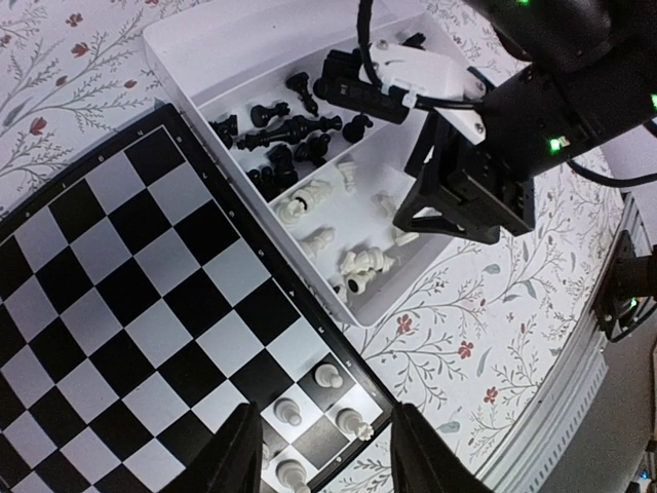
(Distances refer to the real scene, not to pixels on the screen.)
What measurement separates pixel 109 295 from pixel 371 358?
190mm

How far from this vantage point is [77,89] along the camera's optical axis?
0.672ft

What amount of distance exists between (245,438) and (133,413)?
147 mm

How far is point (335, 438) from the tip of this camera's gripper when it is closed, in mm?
151

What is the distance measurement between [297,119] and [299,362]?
0.174m

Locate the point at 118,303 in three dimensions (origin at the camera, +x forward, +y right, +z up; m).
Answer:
(0.185, -0.126, -0.038)

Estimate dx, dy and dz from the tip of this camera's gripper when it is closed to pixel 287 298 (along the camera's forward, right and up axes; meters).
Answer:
(0.131, -0.025, 0.015)

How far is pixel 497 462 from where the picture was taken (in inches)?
11.28

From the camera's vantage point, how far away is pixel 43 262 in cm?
17.0

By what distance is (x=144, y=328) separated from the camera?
189 millimetres

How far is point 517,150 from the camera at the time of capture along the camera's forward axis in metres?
0.161

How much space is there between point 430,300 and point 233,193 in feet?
0.589

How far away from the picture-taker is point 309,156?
255 millimetres

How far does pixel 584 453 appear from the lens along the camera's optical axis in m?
0.345

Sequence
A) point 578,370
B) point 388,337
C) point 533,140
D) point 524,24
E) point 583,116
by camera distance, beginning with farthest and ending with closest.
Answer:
point 578,370 > point 388,337 > point 533,140 > point 583,116 > point 524,24

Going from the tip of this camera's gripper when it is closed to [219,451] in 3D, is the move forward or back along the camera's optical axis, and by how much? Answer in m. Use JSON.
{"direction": "back", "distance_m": 0.027}

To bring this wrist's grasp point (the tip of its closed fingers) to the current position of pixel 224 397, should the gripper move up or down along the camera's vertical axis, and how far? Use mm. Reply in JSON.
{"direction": "down", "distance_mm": 46}

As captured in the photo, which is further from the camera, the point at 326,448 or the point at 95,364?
the point at 326,448

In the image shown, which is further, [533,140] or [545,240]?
[545,240]

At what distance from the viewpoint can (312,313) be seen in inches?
9.01

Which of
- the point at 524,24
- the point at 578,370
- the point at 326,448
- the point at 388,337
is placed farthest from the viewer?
the point at 578,370

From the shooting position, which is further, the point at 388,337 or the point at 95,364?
the point at 388,337

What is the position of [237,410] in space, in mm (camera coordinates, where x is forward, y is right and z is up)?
(85, -24, -46)

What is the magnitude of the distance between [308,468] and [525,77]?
0.898ft

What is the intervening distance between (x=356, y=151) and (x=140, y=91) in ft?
0.584

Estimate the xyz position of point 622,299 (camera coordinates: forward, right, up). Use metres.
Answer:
(0.384, 0.438, -0.085)

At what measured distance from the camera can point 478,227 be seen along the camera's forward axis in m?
0.191
